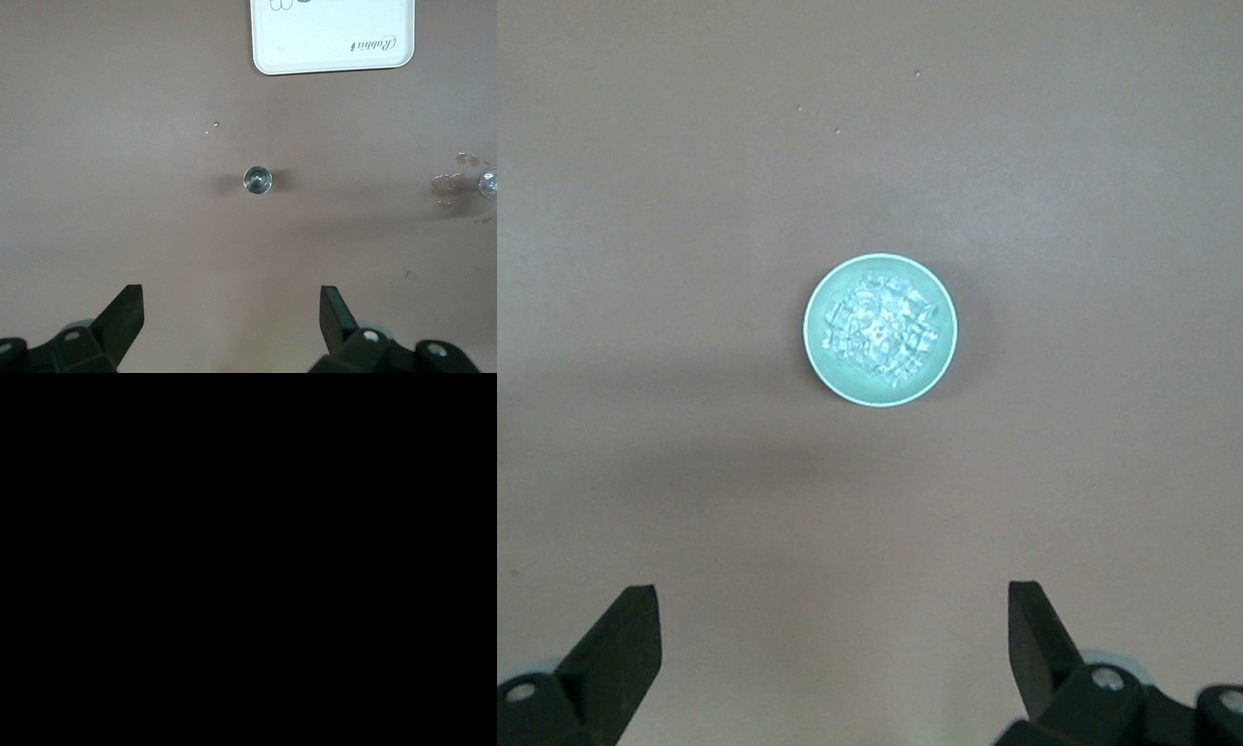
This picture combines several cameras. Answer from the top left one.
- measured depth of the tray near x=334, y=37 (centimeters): 57.7
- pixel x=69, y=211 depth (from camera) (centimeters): 63.4
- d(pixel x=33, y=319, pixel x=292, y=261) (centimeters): 59.0
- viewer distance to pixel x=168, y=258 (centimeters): 64.2
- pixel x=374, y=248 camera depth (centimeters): 63.0
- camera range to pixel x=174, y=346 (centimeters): 66.7
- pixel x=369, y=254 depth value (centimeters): 63.2
